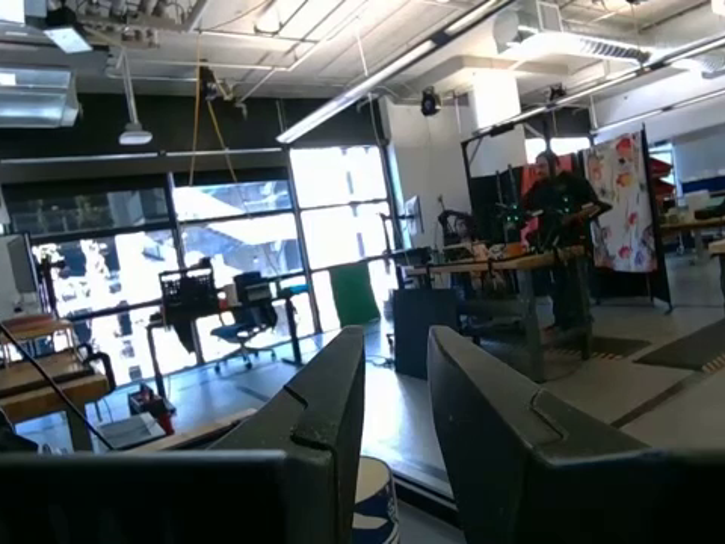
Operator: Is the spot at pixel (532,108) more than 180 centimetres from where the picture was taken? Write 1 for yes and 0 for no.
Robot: 1
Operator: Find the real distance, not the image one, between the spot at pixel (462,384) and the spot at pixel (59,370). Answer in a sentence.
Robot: The estimated distance from the spot at pixel (59,370) to the spot at pixel (462,384) is 117 centimetres.
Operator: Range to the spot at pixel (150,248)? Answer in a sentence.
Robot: In this image, the depth of the spot at pixel (150,248) is roughly 353 centimetres.
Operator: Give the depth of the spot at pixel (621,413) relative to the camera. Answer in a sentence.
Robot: The depth of the spot at pixel (621,413) is 193 centimetres.
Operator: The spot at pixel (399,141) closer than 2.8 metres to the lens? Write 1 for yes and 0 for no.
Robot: 0
